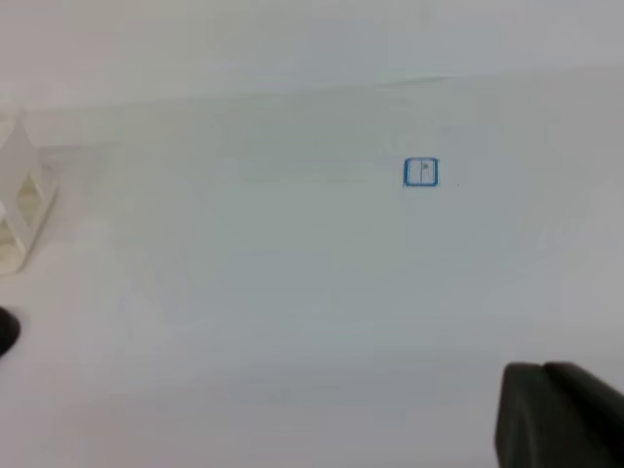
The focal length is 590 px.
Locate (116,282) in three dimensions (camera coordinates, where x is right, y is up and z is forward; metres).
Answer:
(-0.109, -0.018, 0.350)

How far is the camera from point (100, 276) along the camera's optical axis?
0.354 m

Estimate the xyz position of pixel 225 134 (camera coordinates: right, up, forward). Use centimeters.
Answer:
(-5.9, 9.2, 46.7)

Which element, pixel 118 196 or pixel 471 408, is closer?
pixel 471 408

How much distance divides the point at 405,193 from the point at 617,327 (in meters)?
0.149

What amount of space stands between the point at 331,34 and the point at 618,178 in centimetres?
23.7

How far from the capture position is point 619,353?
0.943ft

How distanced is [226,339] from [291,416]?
5.8cm

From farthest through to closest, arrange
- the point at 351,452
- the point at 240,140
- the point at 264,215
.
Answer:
the point at 240,140, the point at 264,215, the point at 351,452

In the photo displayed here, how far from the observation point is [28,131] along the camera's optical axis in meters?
0.489

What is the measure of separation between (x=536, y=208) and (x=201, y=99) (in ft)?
0.952

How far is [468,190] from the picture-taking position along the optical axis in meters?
0.387

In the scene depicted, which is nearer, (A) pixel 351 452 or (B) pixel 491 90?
(A) pixel 351 452

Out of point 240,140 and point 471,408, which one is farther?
point 240,140

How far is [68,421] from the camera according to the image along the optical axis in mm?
281

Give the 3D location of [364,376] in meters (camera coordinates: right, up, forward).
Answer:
(0.031, -0.061, 0.289)

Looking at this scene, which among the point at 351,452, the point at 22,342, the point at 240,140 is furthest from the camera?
the point at 240,140

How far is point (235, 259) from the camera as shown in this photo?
0.358 meters

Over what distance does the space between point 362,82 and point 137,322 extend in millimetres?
289

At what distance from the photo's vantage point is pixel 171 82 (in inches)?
19.77

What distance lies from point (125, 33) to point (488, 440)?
1.317ft

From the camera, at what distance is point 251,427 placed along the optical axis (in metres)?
0.274

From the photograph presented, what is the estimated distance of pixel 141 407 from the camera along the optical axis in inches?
11.23
